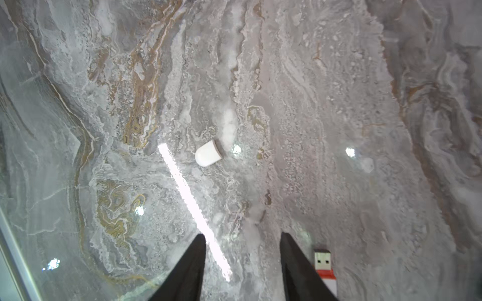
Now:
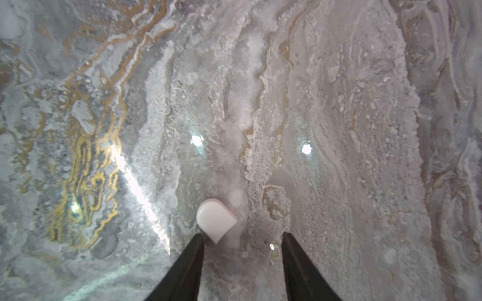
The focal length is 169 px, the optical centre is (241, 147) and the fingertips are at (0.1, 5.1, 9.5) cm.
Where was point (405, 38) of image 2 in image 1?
out of view
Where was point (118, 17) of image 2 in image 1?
[156, 12]
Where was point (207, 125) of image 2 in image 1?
[207, 67]
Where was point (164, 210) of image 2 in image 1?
[183, 124]
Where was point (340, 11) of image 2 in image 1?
out of view
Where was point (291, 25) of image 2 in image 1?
out of view
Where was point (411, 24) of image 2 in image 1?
out of view
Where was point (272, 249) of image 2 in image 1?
[256, 153]
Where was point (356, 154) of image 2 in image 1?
[323, 77]
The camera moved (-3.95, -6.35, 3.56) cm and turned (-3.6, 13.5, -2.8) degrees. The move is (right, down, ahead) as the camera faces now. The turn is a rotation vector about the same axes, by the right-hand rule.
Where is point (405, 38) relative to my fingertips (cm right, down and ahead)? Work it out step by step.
Match in image 1: out of view, so can't triangulate
Depth ≈ 11.3 cm
Right of the camera ≈ 11.0 cm
Down from the camera ≈ -6.9 cm
From the fingertips = (right, down, depth) - fingertips = (11.0, -6.9, 11.3) - (0.1, 5.1, 9.5) = (10.9, -12.0, 1.8) cm
Would closing now pinch that exact spot? no
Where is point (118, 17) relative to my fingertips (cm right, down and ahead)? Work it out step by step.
Match in image 1: (156, 12)
Lens distortion: small, but non-square pixels can throw off triangulation
Depth ≈ 8.7 cm
Right of the camera ≈ -6.4 cm
Down from the camera ≈ -6.3 cm
From the fingertips = (right, down, depth) - fingertips = (-6.4, -6.3, 8.7) - (0.1, 5.1, 9.5) = (-6.5, -11.4, -0.8) cm
Would closing now pinch that exact spot? no
